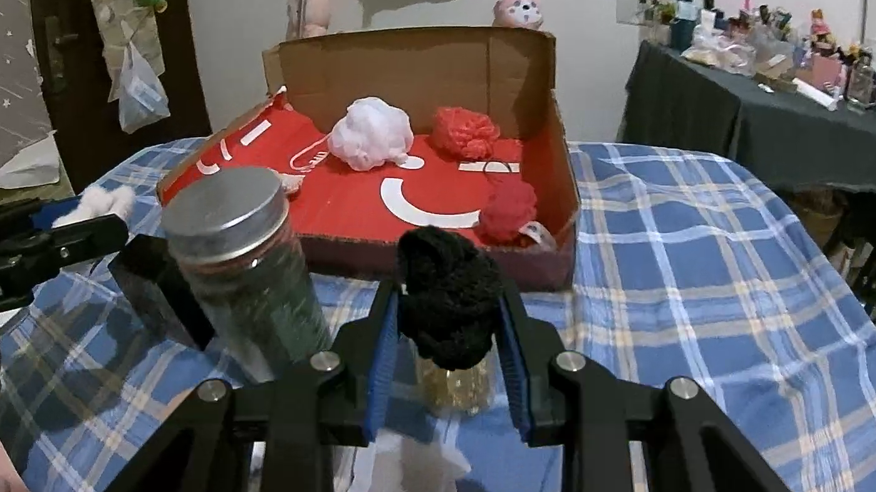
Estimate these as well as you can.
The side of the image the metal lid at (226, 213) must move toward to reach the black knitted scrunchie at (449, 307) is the right.
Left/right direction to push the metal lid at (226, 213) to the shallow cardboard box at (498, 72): right.
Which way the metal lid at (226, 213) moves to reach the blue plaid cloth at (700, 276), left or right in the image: right.
